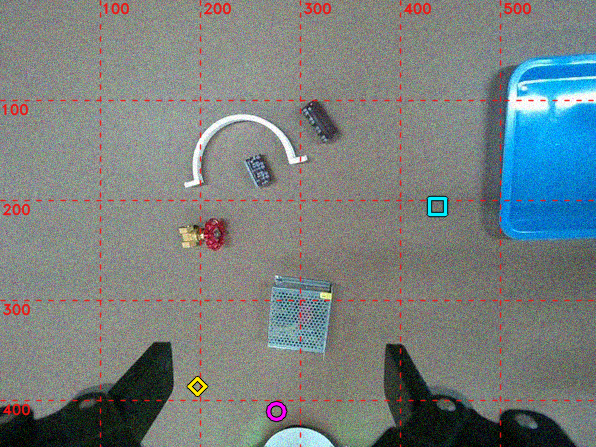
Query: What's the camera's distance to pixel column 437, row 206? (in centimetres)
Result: 58.2
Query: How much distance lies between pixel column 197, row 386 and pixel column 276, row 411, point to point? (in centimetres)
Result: 15.5
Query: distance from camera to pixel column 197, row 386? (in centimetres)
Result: 67.7
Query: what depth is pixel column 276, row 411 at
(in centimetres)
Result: 67.8
